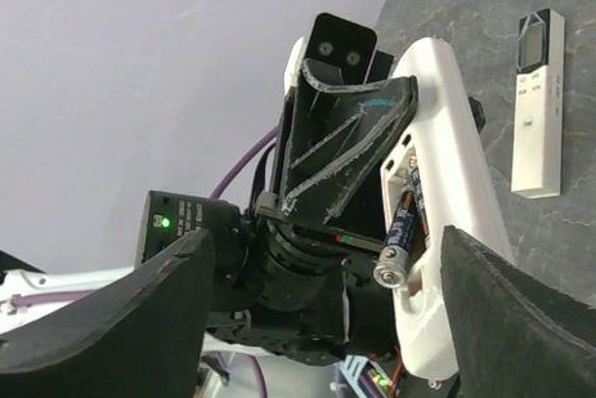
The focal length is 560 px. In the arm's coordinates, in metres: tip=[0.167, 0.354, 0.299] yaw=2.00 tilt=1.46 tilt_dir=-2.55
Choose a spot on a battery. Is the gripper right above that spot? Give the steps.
Battery: at (393, 260)
Going straight down, the gripper lands at: (421, 266)
Gap right in the picture ≈ -0.008 m
Gap up in the picture ≈ 0.004 m
Picture right, in the arm's axes = (cos(yaw), sin(yaw)) = (cos(2.00), sin(2.00)) = (-0.416, 0.909)
Picture up, in the arm's axes = (-sin(yaw), cos(yaw)) = (-0.909, -0.416)
Move = gap right × picture right + gap up × picture up = -0.008 × (-0.416, 0.909) + 0.004 × (-0.909, -0.416) = (0.000, -0.009) m
Goal = tip + move = (0.167, 0.354) + (0.000, -0.009) = (0.167, 0.345) m
Distance to move = √(0.000² + (-0.009)²) = 0.009 m
Lined up (within 0.02 m)? 0.009 < 0.02, so yes
